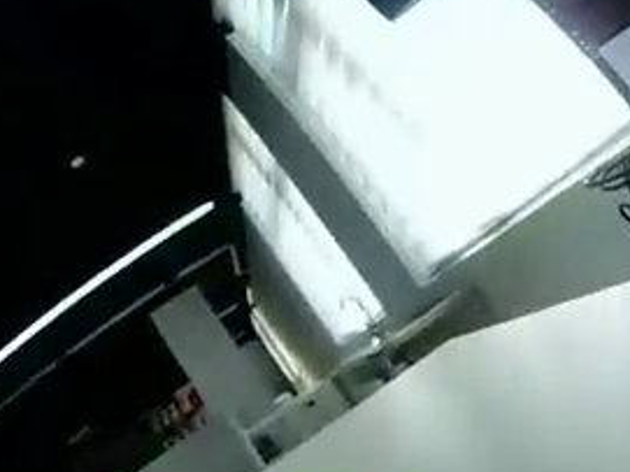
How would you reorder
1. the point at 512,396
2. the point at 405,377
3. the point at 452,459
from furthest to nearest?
the point at 405,377, the point at 512,396, the point at 452,459

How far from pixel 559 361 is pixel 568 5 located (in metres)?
0.43

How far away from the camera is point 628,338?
13.25 inches

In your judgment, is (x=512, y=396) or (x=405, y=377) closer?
(x=512, y=396)

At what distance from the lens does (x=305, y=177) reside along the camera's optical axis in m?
2.73

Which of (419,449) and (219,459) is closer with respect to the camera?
(419,449)

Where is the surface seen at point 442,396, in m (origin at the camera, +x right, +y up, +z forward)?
(0.164, -0.198, 0.585)

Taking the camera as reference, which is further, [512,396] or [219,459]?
[219,459]

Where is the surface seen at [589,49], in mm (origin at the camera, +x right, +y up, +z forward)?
(320, 248, 503)

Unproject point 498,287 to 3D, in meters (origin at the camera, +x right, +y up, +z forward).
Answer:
(0.611, -0.149, 1.565)

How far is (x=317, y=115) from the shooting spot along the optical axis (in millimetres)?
2353

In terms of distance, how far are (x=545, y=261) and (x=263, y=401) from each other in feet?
13.89

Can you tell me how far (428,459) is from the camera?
0.38m

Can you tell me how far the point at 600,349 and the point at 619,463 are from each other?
0.19 m

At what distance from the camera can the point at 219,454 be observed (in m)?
1.04

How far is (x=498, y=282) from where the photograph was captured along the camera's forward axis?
1.55 m

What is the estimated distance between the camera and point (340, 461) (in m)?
0.58

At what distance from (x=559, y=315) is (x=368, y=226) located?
1743 mm

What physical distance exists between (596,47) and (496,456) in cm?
48.6

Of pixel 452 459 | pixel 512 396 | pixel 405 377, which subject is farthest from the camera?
pixel 405 377

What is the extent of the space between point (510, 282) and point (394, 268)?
83.8 cm

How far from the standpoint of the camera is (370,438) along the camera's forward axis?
2.014 ft

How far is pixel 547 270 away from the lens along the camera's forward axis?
1.30 meters
